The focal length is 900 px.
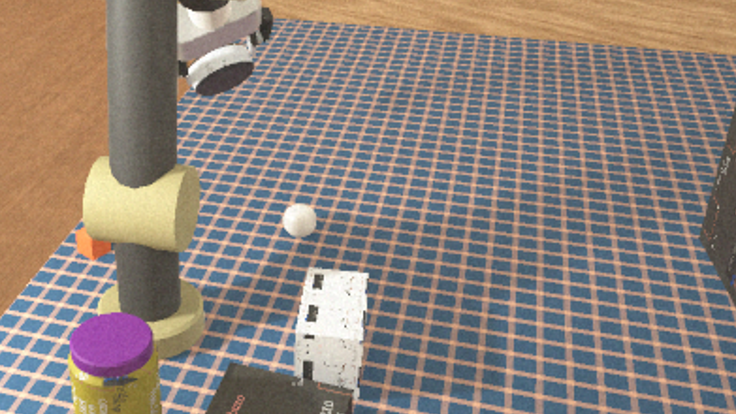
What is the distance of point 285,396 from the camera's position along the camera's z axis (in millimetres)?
848

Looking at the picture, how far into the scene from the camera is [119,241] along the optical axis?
894 mm

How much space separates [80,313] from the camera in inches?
39.36

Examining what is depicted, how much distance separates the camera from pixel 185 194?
0.886 meters

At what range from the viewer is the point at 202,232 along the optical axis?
3.807ft

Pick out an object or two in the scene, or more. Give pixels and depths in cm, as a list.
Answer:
- jar (117, 398): 74.5 cm
- can (221, 70): 111.8 cm
- box (332, 328): 89.4 cm

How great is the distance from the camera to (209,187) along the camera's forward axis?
4.133ft

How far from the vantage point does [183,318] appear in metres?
0.953

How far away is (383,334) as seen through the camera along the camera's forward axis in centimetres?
101.6
